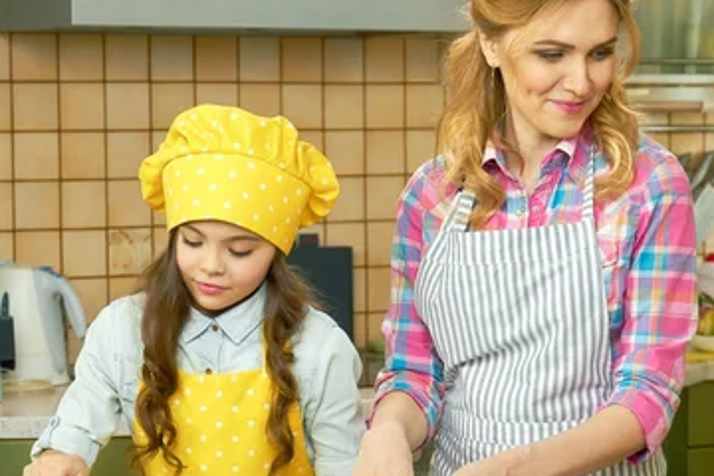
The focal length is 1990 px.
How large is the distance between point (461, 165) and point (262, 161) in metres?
0.26

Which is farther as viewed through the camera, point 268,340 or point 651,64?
point 651,64

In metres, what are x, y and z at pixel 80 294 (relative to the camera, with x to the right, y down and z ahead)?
(-0.61, 0.12, 4.39)

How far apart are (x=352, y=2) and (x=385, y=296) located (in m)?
0.86

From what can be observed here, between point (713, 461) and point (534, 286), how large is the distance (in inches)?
80.5

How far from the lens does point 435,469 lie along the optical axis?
267 centimetres

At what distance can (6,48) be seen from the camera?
4.28 m

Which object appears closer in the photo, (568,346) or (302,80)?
(568,346)

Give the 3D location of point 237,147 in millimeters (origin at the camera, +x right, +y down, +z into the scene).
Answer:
(-154, -116, 2574)

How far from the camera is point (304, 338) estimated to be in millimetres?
2730

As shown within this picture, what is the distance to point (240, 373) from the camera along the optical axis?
8.86 ft

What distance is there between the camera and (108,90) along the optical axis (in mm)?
4379

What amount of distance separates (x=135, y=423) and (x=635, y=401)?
0.72 meters

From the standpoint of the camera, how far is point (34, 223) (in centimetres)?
435

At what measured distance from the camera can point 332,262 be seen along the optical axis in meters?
4.43

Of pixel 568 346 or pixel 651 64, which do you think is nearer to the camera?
pixel 568 346

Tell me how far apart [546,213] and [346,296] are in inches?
76.8

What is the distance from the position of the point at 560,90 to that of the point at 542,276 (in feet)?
0.79

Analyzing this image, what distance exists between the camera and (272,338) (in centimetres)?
271

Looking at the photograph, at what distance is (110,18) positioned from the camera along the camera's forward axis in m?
3.90

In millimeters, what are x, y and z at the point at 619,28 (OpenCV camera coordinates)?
(322, -257, 2445)
